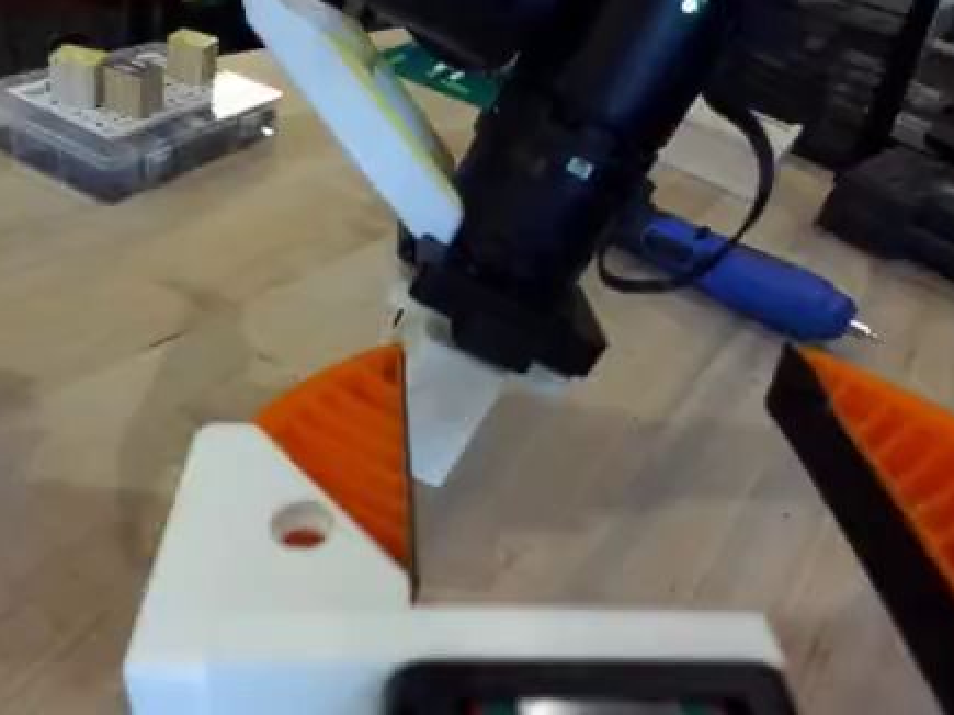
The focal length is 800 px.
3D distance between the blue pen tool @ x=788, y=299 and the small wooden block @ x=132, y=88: 474 millimeters
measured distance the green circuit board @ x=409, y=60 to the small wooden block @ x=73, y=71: 457 millimeters
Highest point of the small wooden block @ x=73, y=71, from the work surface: 66 millimeters
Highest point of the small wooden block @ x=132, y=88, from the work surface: 67 millimeters
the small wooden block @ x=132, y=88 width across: 39 millimeters
